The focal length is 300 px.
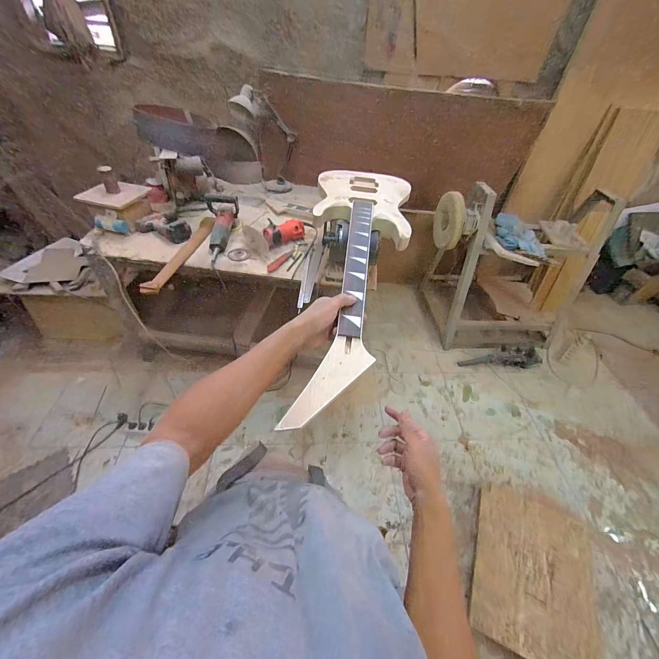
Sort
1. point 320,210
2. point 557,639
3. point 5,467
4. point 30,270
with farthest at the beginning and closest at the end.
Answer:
point 30,270 → point 5,467 → point 557,639 → point 320,210

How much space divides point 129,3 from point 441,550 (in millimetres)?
2124

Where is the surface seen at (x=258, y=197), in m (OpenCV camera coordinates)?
(-0.362, -0.672, 1.517)

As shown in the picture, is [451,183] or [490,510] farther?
[451,183]

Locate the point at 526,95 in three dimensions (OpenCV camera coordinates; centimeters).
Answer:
(98.3, -116.7, 147.9)

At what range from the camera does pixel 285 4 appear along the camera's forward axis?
1277 mm

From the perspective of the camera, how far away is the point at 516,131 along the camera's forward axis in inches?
54.73

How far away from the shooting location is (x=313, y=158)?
1562 millimetres

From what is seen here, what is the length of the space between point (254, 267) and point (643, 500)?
1.91 metres

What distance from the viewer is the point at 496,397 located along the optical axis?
1619 millimetres

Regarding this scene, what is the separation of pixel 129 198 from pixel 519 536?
6.687ft

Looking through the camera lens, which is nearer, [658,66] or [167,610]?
[167,610]

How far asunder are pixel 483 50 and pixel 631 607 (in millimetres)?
2332

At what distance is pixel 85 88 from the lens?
143.4 cm

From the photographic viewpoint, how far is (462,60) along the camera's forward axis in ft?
4.63

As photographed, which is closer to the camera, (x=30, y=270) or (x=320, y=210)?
(x=320, y=210)

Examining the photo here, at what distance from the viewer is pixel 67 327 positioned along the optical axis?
153.1cm

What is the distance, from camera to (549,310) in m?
1.89

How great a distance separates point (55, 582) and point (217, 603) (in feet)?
0.28

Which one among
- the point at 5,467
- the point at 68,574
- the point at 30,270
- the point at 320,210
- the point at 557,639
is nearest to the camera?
the point at 68,574

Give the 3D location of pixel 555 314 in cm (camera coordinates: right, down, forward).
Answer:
(140.6, -9.4, 185.1)

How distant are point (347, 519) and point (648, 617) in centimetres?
145.2

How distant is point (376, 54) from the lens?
1401 mm
